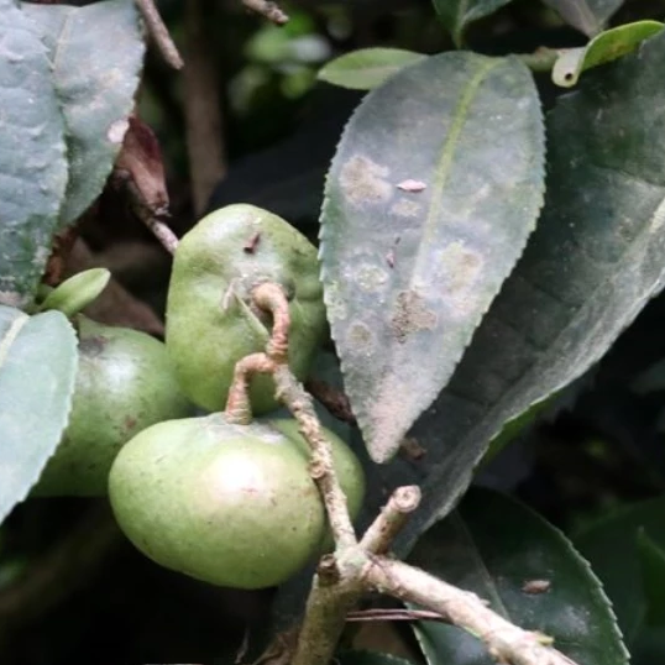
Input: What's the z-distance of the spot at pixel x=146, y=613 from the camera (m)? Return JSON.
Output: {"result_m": 0.397}
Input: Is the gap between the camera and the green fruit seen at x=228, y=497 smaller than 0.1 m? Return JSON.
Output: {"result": false}
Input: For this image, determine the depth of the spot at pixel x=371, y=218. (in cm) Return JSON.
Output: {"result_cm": 26.1}
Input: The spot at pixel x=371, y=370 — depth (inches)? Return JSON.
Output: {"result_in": 9.9}
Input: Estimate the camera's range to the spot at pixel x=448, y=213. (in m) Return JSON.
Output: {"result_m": 0.261}
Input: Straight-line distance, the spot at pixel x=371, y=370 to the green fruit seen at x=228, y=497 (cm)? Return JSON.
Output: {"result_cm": 2.3}
